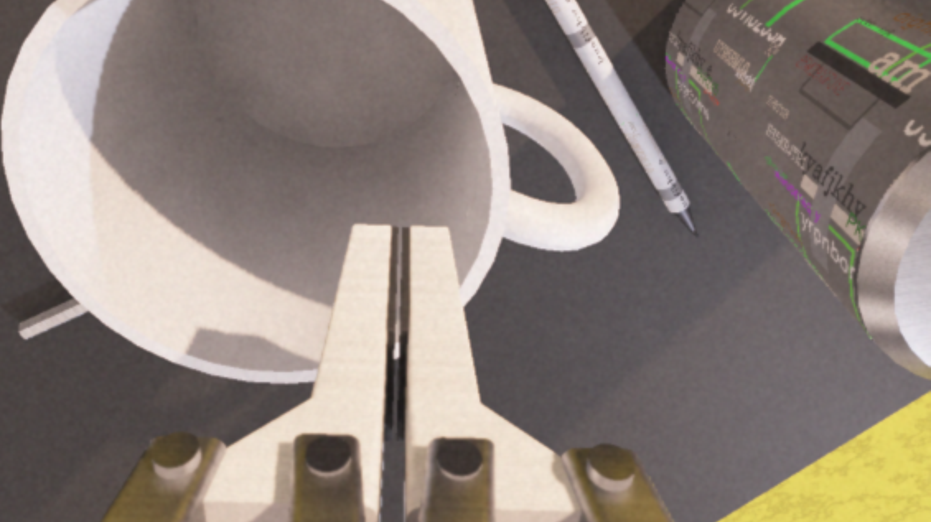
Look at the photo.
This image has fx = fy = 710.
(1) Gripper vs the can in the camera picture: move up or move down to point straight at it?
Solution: up
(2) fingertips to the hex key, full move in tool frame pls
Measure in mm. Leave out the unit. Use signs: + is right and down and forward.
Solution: [-138, 107, 121]
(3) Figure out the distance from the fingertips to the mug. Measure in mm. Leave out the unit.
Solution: 132
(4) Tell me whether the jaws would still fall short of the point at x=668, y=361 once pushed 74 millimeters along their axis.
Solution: Yes.
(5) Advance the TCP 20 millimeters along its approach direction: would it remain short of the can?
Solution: Yes.
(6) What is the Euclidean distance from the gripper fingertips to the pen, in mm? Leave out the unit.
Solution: 134
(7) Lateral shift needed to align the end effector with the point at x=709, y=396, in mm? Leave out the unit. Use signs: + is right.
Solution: 126
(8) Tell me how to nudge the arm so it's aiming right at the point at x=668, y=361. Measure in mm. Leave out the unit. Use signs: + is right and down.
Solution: [106, 129]
